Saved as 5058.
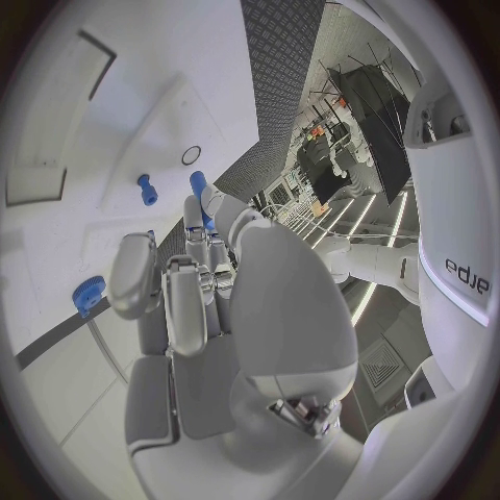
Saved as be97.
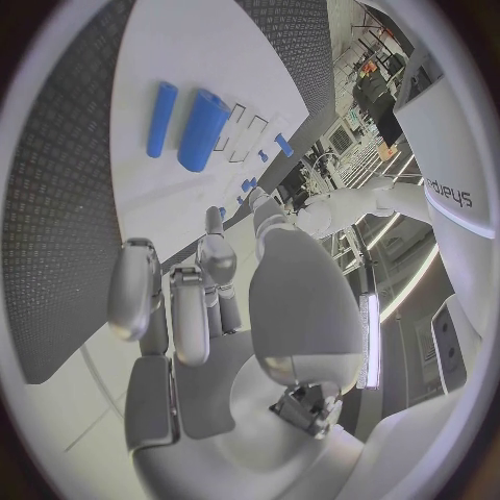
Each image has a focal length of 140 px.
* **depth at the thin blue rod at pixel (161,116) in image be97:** 7.7 cm
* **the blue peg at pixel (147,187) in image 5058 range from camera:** 9.8 cm
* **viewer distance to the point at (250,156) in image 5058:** 24.1 cm
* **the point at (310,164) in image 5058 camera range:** 157.0 cm
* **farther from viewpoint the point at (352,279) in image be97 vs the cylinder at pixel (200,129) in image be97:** the point at (352,279) in image be97
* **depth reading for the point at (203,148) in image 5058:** 13.1 cm
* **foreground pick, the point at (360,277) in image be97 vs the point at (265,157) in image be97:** the point at (265,157) in image be97
